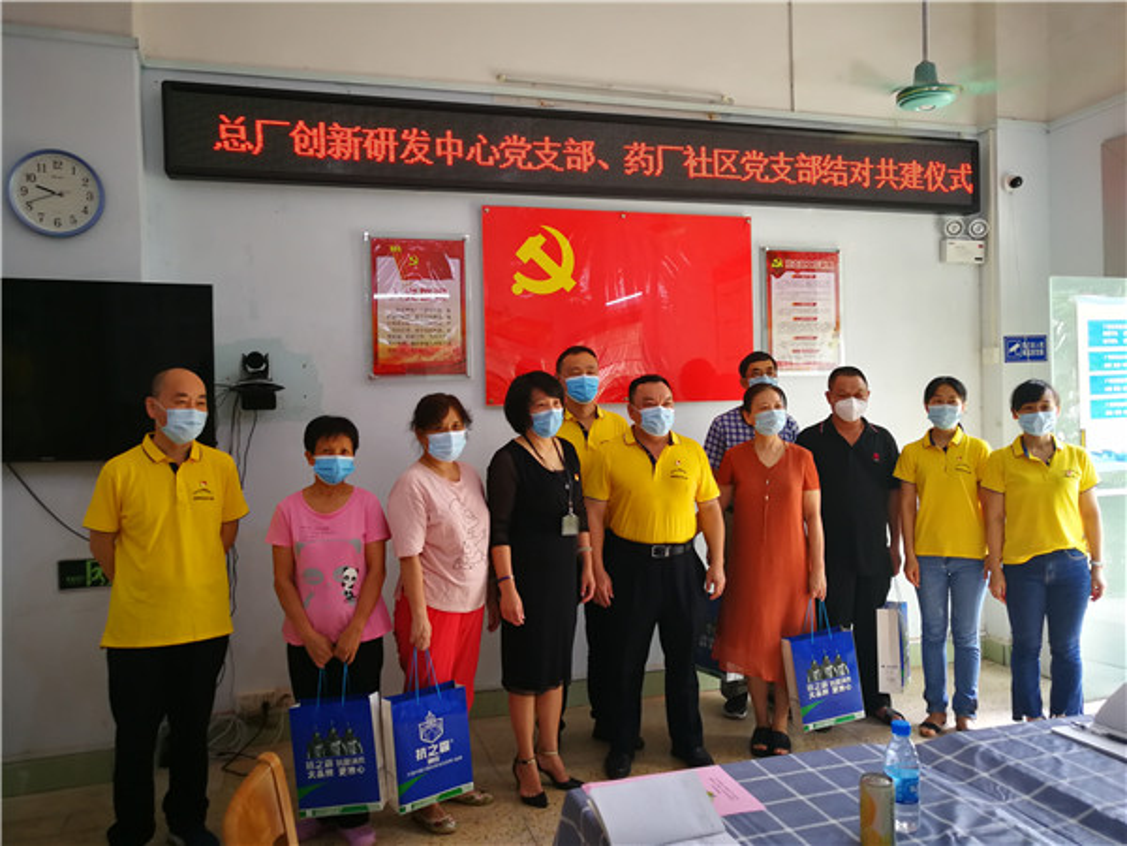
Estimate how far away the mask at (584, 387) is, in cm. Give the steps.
Opposite edges: (565, 389), (599, 389)
Physical span ≈ 14.7 cm
Span in the image = 599 − 565 = 34 px
Focal length ≈ 880 px
Distance = focal length × physical span ÷ span in the image = 880 × 14.7 ÷ 34 = 380.5 cm
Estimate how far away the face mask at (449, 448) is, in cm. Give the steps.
Opposite edges: (427, 445), (465, 445)
Physical span ≈ 13.8 cm
Span in the image = 465 − 427 = 38 px
Distance = focal length × physical span ÷ span in the image = 880 × 13.8 ÷ 38 = 319.6 cm
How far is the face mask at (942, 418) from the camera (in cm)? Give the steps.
Opposite edges: (927, 414), (962, 414)
Physical span ≈ 15.6 cm
Span in the image = 962 − 927 = 35 px
Distance = focal length × physical span ÷ span in the image = 880 × 15.6 ÷ 35 = 392.2 cm
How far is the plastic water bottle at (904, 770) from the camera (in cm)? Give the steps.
Opposite edges: (895, 719), (910, 833)
Physical span ≈ 19.6 cm
Span in the image = √((910 − 895)² + (833 − 719)²) = 115 px
Distance = focal length × physical span ÷ span in the image = 880 × 19.6 ÷ 115 = 150.0 cm
